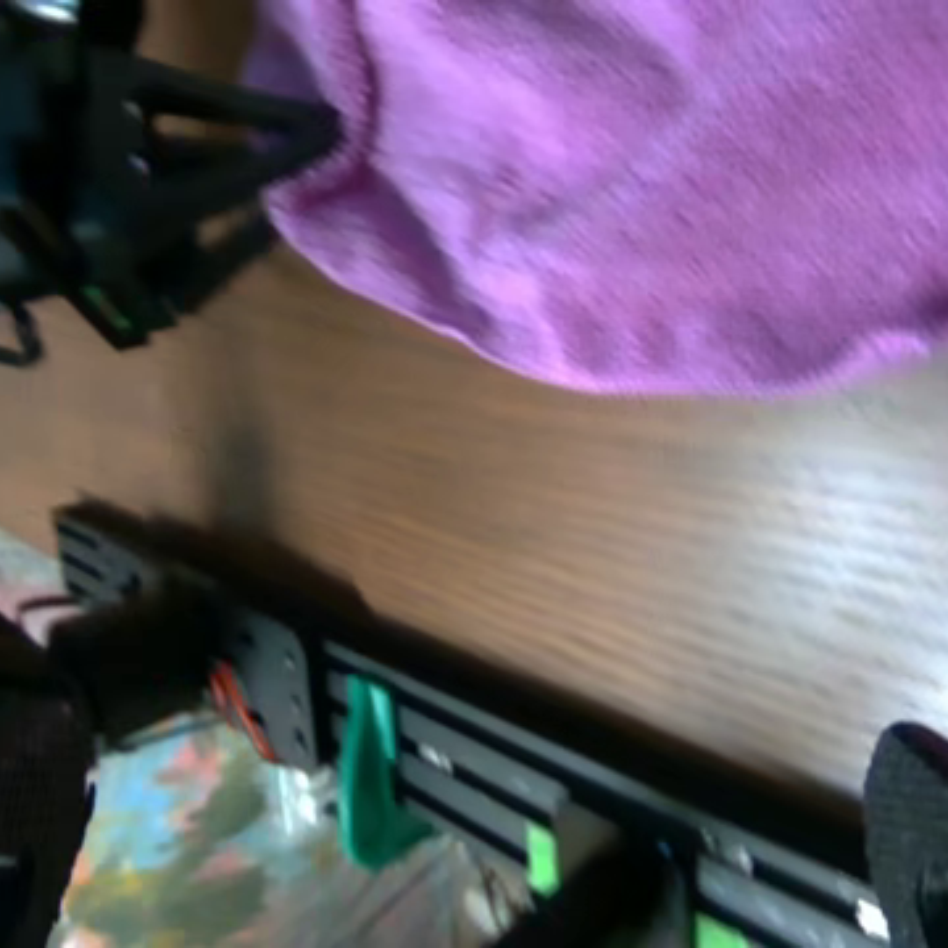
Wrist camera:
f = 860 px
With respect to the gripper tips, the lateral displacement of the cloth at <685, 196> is 2.1 inches to the right.
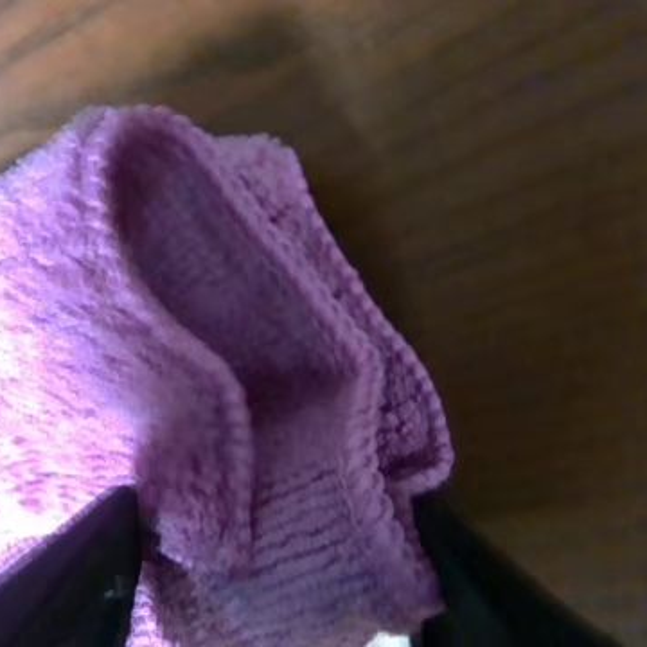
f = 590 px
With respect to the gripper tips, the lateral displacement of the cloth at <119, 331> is 0.8 inches to the left.
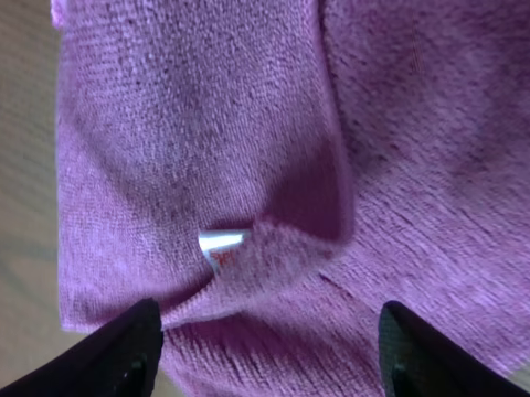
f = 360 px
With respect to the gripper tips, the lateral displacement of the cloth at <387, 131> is 1.6 inches to the right.
